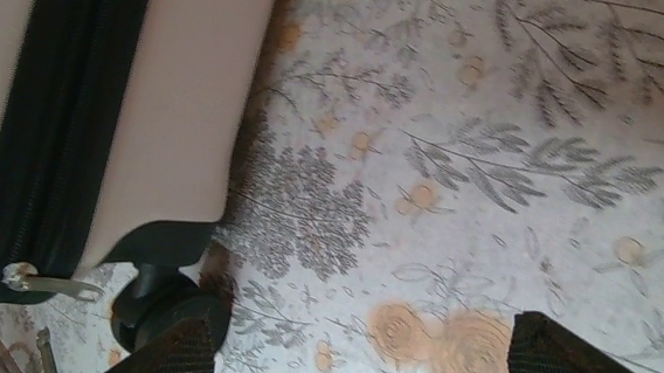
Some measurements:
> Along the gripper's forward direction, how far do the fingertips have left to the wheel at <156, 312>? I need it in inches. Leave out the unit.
5.0
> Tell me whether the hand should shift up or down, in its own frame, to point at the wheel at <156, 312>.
down
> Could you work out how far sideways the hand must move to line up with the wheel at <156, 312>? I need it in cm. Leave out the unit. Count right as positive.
-11.4
